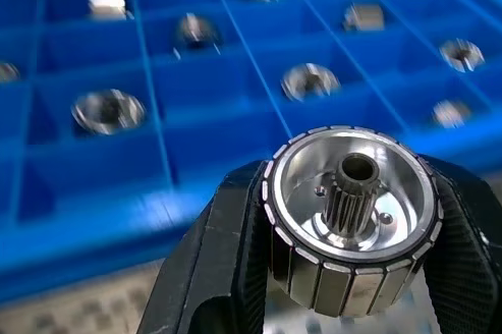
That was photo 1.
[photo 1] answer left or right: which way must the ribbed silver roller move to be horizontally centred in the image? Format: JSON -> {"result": "left"}
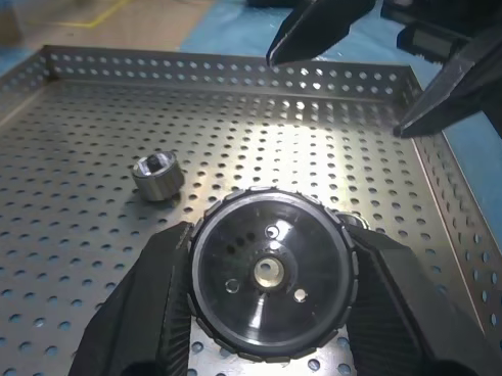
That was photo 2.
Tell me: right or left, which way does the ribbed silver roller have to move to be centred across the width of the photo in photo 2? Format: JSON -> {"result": "right"}
